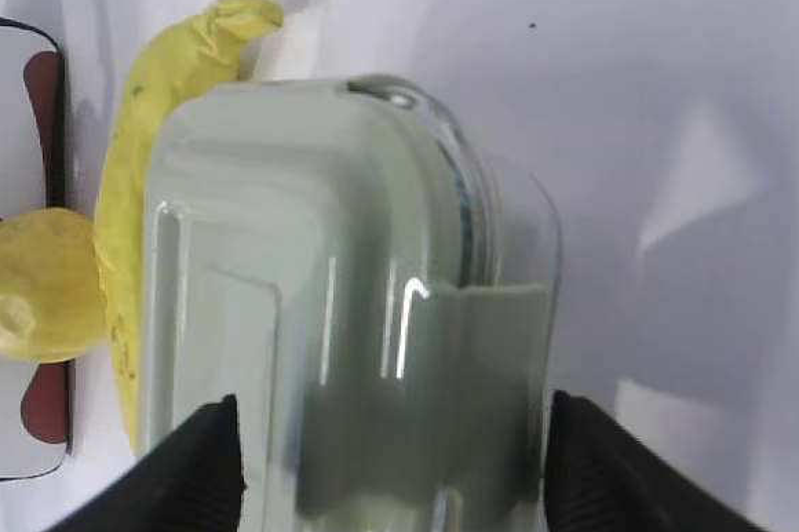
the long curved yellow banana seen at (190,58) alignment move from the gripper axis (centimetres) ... left 6, then up 5
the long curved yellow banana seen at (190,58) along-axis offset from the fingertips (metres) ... 0.14
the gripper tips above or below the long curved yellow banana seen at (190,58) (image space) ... below
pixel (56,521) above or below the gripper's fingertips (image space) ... below
